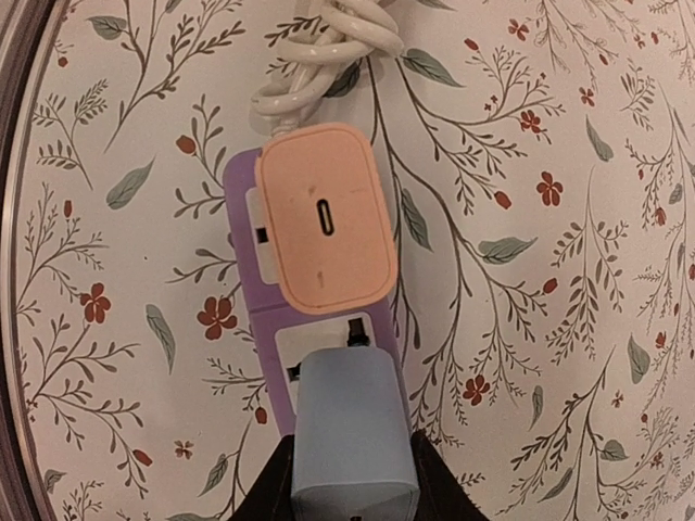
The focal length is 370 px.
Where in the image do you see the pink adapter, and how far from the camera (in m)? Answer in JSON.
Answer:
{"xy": [327, 217], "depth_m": 0.082}

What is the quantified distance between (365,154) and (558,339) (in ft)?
0.484

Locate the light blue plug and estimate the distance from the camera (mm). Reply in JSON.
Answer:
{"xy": [353, 435], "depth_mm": 73}

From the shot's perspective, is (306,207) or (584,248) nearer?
(306,207)

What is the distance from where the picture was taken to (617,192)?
0.169m

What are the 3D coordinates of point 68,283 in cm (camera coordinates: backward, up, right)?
(-14.5, -1.2, -13.6)

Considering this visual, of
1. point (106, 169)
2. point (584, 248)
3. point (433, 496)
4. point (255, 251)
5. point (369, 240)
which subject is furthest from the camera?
point (584, 248)

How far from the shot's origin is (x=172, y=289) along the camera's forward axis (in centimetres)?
15.0

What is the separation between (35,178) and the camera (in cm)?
14.2

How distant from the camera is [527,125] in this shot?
164 millimetres

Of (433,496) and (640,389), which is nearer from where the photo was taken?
(433,496)

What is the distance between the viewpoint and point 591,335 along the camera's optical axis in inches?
6.58

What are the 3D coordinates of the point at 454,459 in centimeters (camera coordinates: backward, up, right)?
(-16.0, -10.0, 5.2)

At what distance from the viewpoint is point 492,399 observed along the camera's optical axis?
0.530 feet

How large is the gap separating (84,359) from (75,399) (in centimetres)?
2.5

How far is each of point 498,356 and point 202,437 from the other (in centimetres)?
14.5

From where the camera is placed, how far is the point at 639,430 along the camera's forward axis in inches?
6.75

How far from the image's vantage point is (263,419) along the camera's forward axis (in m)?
0.153

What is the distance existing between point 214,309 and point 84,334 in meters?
0.072
